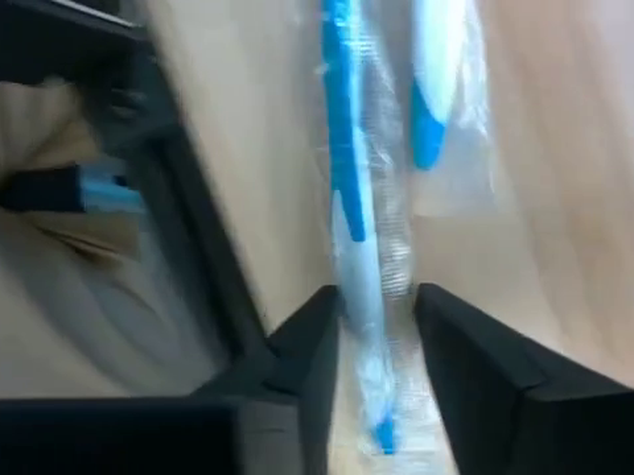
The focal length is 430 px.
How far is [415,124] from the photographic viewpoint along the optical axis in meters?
0.094

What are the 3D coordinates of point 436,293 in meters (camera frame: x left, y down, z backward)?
(-0.028, 0.013, -0.098)

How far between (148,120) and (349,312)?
0.067 meters

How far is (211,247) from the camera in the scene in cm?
11.6

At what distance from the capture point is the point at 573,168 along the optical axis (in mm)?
93

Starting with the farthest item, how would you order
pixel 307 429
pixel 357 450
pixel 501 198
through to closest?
1. pixel 357 450
2. pixel 501 198
3. pixel 307 429

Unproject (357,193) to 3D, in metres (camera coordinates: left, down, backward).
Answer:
(-0.009, -0.010, -0.098)

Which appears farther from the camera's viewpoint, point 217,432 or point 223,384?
point 223,384

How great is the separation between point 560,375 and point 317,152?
0.068m

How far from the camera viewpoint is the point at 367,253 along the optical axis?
0.332ft

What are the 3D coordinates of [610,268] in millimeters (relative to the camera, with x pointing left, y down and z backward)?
(-71, 7, -98)

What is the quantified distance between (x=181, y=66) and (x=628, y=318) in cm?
12.5

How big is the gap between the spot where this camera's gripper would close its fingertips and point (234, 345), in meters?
0.045

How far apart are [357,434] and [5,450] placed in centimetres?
10.0

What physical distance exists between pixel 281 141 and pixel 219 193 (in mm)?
22

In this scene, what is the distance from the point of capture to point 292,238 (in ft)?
0.359

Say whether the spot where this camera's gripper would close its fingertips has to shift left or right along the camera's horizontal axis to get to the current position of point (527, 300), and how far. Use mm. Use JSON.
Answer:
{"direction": "right", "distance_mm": 34}

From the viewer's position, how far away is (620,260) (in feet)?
0.319

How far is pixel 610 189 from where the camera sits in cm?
9.3

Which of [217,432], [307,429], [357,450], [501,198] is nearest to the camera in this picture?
[217,432]

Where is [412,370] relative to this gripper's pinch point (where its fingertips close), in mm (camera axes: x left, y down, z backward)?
(-6, 17, -2)

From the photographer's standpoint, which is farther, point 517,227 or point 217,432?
point 517,227

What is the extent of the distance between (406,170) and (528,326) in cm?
5.0

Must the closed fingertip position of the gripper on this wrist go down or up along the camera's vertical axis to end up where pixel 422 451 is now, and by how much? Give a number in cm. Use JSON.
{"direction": "down", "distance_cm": 4.2}

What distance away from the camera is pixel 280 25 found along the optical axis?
96 mm

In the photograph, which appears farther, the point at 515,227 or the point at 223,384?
the point at 515,227

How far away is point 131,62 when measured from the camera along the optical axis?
0.335 ft
